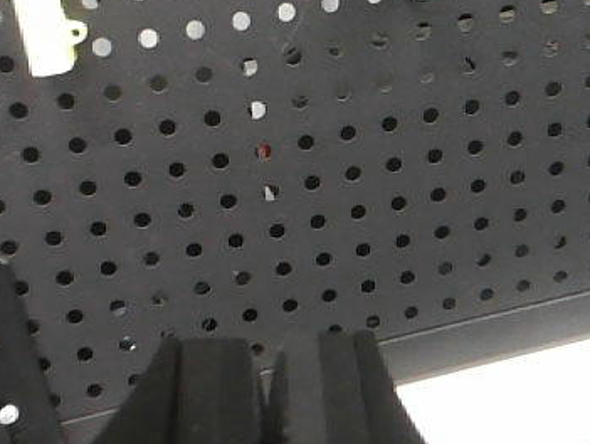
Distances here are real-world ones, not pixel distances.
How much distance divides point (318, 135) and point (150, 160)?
61 mm

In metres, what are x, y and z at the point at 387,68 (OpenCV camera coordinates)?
(0.033, -0.055, 0.296)

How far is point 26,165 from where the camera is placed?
28.1 cm

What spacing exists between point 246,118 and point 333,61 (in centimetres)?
3.7

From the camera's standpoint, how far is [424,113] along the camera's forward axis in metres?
0.308

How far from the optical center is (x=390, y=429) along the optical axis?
3.60 inches

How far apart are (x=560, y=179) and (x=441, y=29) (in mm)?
79

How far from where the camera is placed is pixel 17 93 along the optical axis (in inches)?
10.72

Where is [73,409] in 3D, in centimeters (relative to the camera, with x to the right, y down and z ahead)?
(-8.5, 7.2, 31.8)

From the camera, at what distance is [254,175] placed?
0.300m

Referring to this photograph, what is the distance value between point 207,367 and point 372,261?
22.2 cm

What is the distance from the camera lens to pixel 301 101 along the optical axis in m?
0.298

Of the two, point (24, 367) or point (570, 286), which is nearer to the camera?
point (24, 367)

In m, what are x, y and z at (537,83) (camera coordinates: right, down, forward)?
(0.090, -0.052, 0.309)

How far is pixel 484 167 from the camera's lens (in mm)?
317

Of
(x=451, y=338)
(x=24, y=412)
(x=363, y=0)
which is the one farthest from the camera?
(x=451, y=338)

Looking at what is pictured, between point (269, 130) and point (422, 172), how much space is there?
0.202 feet

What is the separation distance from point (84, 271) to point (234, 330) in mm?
62

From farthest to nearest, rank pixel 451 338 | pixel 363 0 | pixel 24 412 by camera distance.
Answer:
pixel 451 338, pixel 24 412, pixel 363 0

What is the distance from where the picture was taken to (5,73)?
0.270m

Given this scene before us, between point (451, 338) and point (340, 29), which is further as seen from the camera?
point (451, 338)

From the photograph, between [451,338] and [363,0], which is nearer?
[363,0]

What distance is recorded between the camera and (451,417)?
1.090 ft
